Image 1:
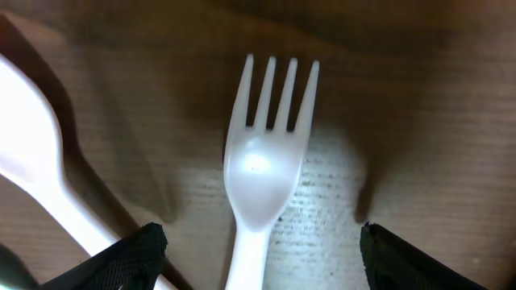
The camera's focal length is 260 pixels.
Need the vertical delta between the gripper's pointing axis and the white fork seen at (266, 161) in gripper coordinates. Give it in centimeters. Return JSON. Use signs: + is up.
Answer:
{"up_cm": 3.1}
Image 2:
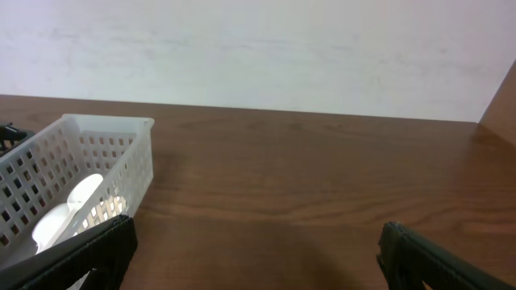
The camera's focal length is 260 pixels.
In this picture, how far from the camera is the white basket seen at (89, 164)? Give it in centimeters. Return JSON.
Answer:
{"answer_cm": 37.2}
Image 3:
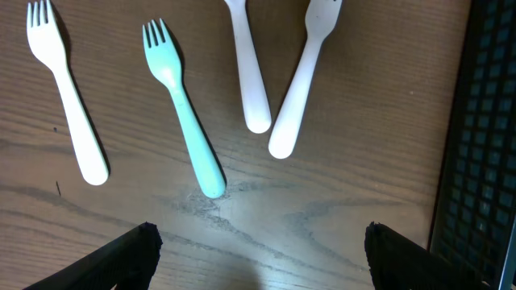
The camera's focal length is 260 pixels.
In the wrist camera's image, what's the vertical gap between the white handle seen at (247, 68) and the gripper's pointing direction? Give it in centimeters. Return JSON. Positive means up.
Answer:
{"up_cm": 3.4}
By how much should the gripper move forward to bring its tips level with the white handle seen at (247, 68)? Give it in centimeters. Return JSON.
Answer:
{"answer_cm": 15.1}
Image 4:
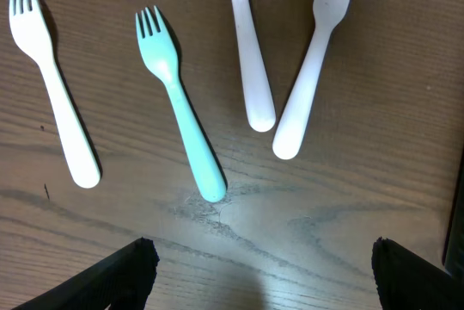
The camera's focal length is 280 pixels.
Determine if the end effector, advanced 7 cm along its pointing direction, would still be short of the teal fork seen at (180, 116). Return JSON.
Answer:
{"answer": true}
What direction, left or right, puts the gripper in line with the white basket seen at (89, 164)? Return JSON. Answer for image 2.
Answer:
{"answer": "left"}
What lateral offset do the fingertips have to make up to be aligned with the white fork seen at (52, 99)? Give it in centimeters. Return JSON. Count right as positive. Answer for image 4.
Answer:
{"right_cm": -16.6}
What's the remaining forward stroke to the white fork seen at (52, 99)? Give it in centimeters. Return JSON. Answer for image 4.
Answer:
{"answer_cm": 14.6}
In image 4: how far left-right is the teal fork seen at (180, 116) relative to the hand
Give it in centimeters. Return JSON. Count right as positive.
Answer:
{"right_cm": -6.3}
